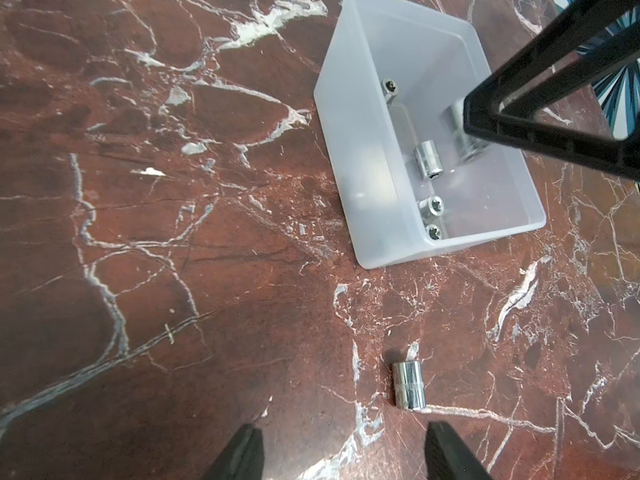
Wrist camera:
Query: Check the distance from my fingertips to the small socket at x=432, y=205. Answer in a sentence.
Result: From the end effector fingertips to the small socket at x=432, y=205 it is 7.2 inches.
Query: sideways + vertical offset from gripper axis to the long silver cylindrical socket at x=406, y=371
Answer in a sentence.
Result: Aligning the claw with the long silver cylindrical socket at x=406, y=371 in the gripper frame takes 1.5 inches to the right and 2.3 inches down.
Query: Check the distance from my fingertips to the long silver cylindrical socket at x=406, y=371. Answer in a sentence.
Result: From the end effector fingertips to the long silver cylindrical socket at x=406, y=371 it is 4.2 inches.
